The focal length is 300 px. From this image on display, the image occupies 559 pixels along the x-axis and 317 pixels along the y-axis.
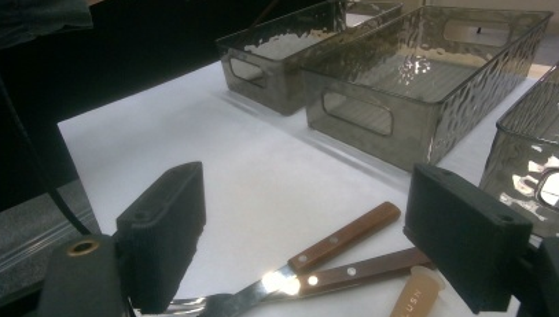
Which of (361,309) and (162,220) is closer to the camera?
(162,220)

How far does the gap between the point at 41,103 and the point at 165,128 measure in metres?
1.07

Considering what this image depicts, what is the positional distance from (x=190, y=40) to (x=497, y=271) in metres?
1.37

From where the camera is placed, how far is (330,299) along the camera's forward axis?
7.83 inches

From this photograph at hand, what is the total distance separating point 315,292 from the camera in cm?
19.7

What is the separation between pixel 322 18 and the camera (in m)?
0.56

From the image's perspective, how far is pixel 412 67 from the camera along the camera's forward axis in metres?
0.45

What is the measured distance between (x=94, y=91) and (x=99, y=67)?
0.10 meters

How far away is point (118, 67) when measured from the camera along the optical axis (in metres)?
1.20

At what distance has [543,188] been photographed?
0.619 feet

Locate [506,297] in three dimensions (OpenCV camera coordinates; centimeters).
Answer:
(5.3, 3.3, 7.0)

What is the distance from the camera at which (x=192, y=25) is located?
1233 millimetres

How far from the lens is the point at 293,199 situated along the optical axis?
0.906 ft

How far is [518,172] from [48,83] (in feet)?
4.69

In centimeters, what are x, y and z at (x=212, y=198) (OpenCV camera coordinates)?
(-6.6, 3.9, 29.4)

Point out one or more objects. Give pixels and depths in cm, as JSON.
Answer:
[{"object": "knife", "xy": [290, 279], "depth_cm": 20.6}]

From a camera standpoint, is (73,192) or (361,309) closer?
(361,309)
